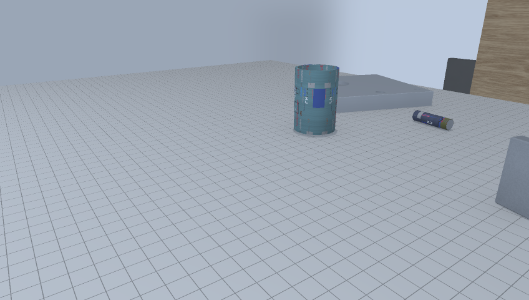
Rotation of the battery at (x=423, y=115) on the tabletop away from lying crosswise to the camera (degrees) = 60
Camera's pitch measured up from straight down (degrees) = 69
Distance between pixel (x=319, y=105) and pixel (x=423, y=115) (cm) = 15.0
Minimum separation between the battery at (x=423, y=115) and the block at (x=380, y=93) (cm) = 6.1
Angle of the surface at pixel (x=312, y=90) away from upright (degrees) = 0
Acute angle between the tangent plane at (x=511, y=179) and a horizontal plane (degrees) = 90
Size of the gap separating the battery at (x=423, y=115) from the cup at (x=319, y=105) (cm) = 11.1
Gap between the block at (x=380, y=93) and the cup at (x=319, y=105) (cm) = 5.5
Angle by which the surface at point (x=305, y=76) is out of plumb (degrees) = 0
